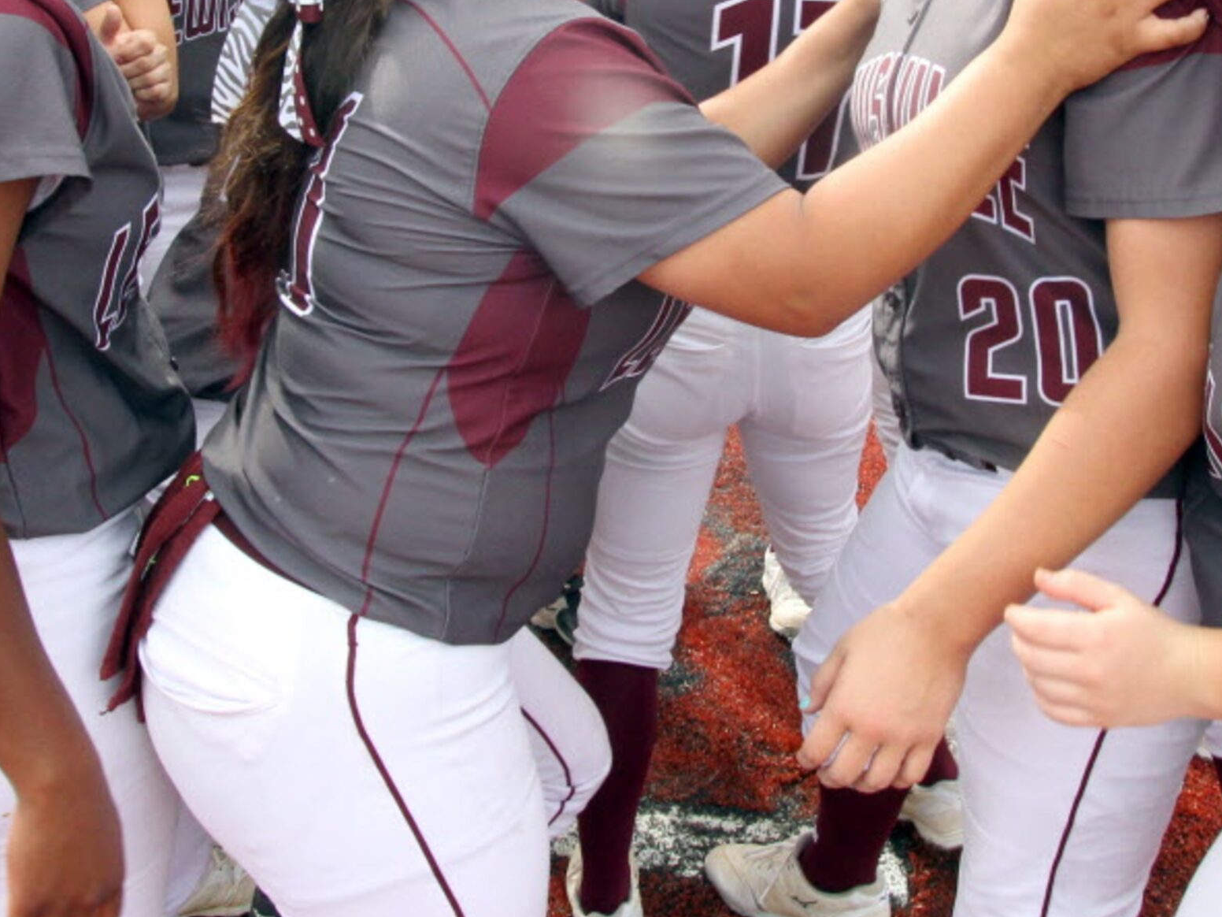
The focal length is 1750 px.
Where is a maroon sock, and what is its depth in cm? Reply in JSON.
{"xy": [623, 780], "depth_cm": 191.2}
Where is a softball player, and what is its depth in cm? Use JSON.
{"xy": [716, 375], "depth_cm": 193.3}
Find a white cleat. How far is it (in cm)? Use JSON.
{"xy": [801, 900], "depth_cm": 194.4}
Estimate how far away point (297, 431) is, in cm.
141.6
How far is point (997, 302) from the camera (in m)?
1.560
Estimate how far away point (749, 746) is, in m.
2.324
